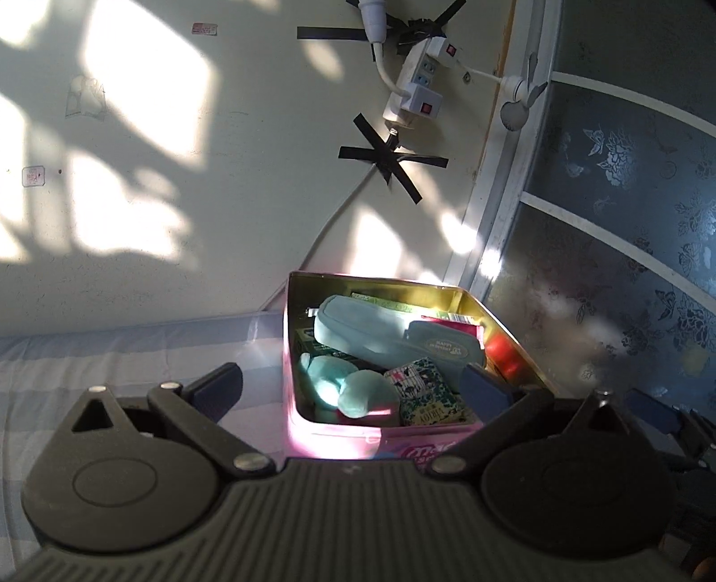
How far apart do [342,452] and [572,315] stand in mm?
528

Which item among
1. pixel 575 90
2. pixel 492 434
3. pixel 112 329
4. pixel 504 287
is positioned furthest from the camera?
pixel 504 287

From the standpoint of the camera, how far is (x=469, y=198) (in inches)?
25.86

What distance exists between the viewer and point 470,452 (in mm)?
63

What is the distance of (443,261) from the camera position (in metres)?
0.708

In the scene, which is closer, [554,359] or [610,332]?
[610,332]

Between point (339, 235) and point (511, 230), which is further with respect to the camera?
point (511, 230)

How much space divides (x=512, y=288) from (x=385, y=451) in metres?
0.526

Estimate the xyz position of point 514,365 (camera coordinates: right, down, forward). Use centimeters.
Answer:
(22.6, 10.6, 41.2)

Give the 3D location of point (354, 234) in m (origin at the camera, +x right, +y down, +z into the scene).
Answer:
(0.007, -0.086, 0.538)

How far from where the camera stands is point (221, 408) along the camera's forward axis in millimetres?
112

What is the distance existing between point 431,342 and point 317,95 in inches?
13.87

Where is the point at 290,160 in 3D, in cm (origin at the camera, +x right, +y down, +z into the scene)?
(-8.0, -16.9, 41.7)

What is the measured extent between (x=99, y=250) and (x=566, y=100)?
81.6cm

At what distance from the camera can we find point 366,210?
0.527 metres

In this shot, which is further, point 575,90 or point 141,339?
point 575,90

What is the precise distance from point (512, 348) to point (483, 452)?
411 mm

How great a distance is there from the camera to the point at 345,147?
450 millimetres

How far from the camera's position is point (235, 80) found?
1.059ft

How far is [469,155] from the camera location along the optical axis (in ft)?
1.960

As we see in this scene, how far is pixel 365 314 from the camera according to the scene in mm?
417

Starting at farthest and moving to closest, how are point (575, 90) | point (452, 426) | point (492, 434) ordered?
point (575, 90) → point (452, 426) → point (492, 434)

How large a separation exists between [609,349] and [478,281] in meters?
0.333
